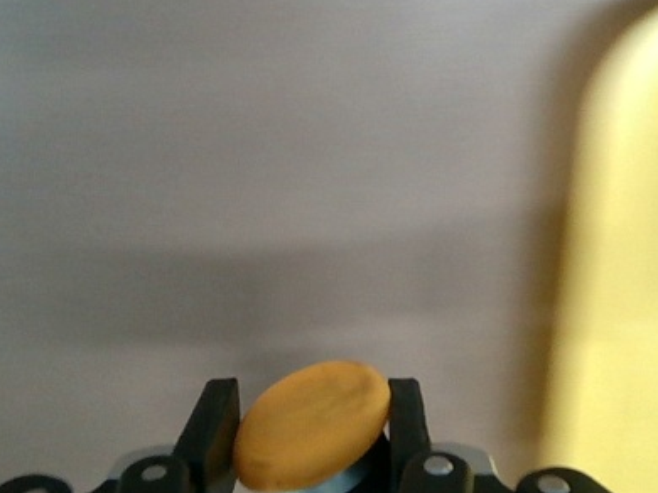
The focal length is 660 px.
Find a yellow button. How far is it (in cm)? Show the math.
Location: (311, 426)
Edge pixels: (235, 463), (388, 387)
Span in the image = sqrt((388 - 235)**2 + (463 - 387)**2) = 171 px
Physical span ~ 3.6 cm
Distance = focal length * physical span / span in the image = 660 * 3.6 / 171 = 13.9 cm
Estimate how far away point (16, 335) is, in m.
0.225
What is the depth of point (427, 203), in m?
0.216
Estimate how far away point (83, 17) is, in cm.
19.3
